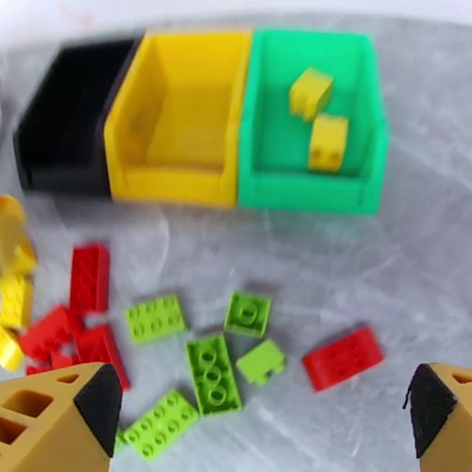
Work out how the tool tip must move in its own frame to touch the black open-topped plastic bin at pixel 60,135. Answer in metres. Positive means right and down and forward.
-0.244, 0.039, 0.340
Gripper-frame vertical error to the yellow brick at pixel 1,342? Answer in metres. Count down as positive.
0.174
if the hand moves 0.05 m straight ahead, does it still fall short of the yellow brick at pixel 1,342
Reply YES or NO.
YES.
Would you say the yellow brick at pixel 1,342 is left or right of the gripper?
left
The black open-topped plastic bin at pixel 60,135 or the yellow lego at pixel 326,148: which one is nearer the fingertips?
yellow lego
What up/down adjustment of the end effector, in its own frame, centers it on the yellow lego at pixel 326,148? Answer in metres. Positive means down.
0.037
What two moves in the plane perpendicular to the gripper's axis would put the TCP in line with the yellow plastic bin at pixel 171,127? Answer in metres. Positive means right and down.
-0.102, 0.039
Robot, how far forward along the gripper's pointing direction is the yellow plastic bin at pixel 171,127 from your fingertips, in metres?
0.344
